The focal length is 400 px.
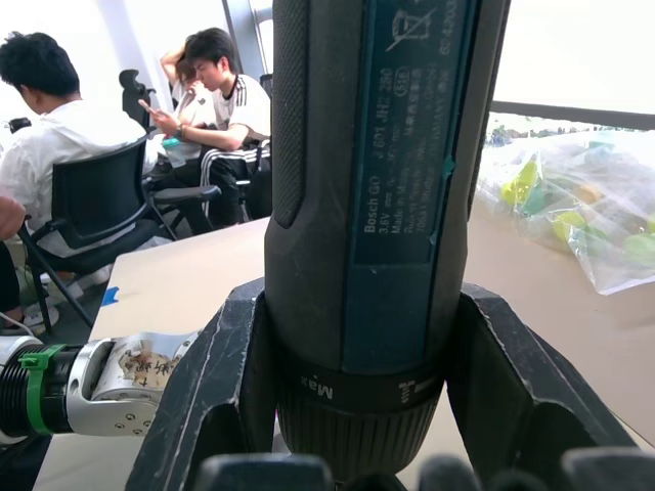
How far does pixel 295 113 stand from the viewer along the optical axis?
0.198 ft

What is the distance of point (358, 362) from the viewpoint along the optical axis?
6.9cm

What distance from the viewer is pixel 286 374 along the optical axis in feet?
0.26

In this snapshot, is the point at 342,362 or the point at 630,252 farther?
the point at 630,252

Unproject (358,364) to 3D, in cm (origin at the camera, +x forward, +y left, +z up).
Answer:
(6.9, -0.5, -2.1)

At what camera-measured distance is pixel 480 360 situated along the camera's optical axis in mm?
69

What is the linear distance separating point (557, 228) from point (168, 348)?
420mm

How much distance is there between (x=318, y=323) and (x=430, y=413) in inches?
1.33

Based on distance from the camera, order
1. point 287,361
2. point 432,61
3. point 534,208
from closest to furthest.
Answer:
1. point 432,61
2. point 287,361
3. point 534,208

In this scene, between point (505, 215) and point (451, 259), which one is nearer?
point (451, 259)

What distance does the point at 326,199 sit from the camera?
61mm

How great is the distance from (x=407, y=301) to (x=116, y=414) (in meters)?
0.24

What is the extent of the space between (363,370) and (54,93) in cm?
157.8

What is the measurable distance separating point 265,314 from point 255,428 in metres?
0.02

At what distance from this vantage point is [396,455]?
81 mm

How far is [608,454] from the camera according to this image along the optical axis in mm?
51

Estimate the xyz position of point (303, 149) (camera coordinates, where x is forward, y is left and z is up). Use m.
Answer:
(0.061, 0.004, 0.014)

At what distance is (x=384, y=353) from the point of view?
0.07 metres

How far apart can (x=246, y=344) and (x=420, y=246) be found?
0.103ft

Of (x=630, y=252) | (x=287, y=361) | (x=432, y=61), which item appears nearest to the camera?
(x=432, y=61)

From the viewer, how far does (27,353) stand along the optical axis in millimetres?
252

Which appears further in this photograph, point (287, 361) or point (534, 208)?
point (534, 208)

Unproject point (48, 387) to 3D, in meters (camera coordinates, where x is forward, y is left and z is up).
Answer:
(0.239, 0.167, -0.087)
